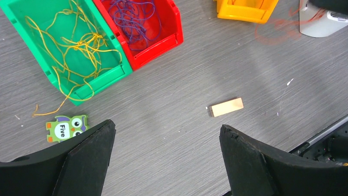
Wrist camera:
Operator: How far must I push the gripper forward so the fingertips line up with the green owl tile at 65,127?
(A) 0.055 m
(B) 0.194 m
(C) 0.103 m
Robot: (C) 0.103 m
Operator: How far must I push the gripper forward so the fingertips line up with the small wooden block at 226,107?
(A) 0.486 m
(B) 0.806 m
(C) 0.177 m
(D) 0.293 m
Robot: (C) 0.177 m
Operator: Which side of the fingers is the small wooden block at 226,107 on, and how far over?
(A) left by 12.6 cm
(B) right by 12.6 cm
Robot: (B) right by 12.6 cm
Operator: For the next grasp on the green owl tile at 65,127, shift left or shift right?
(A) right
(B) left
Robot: (B) left
